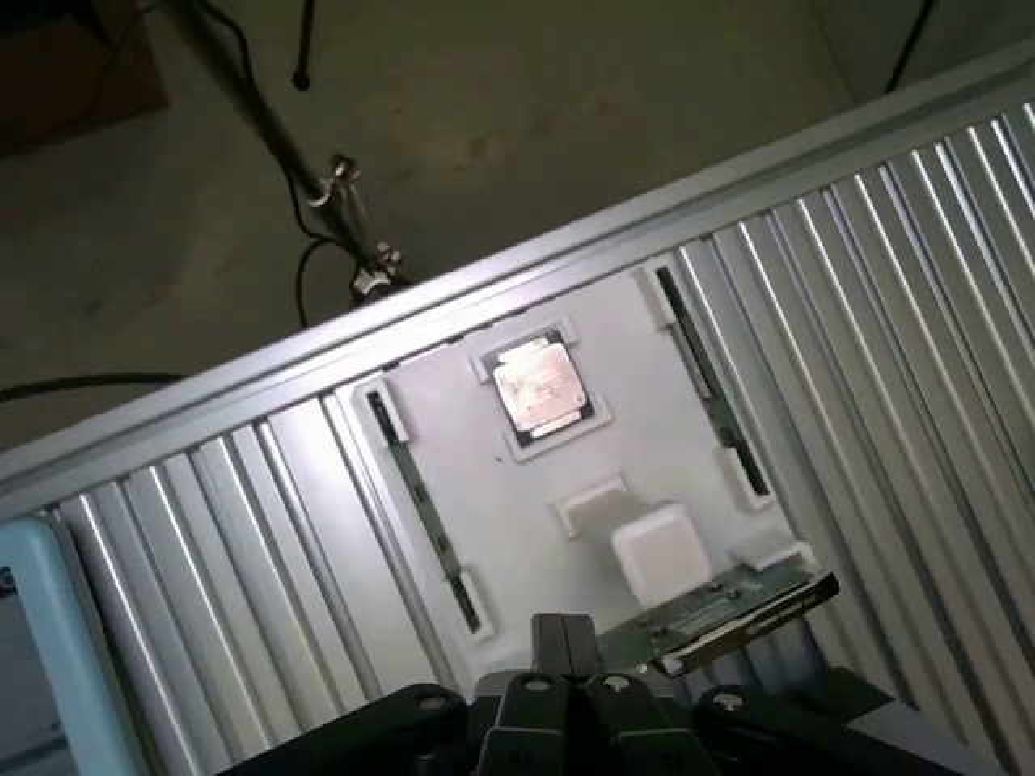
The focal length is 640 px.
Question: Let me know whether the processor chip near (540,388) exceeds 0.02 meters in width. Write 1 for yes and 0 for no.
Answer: 1

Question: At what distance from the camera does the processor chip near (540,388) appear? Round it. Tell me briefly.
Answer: Along the camera's viewing axis, the processor chip near (540,388) is 35 centimeters out.

